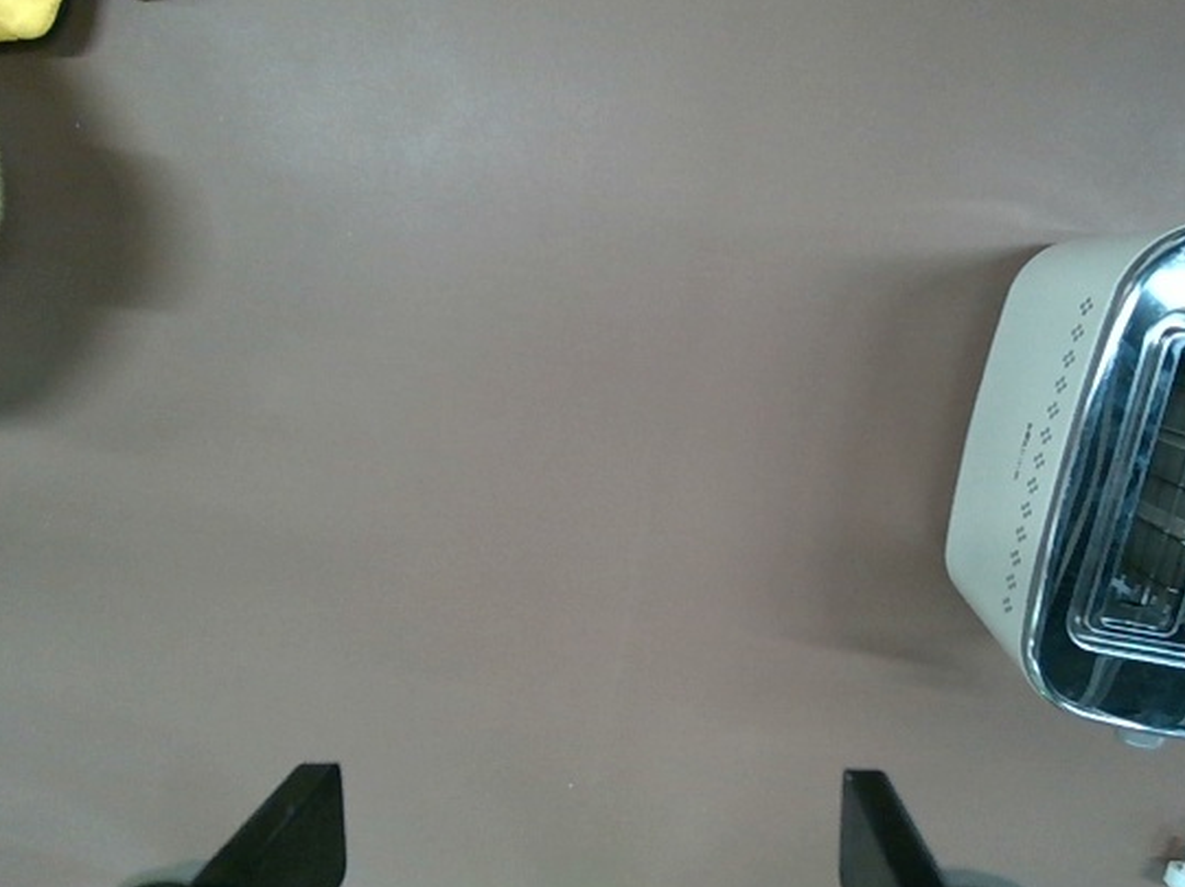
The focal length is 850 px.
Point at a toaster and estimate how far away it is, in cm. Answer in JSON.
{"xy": [1148, 520], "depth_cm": 42.8}
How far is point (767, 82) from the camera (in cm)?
53.8
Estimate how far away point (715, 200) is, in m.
0.556
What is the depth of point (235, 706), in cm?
66.2
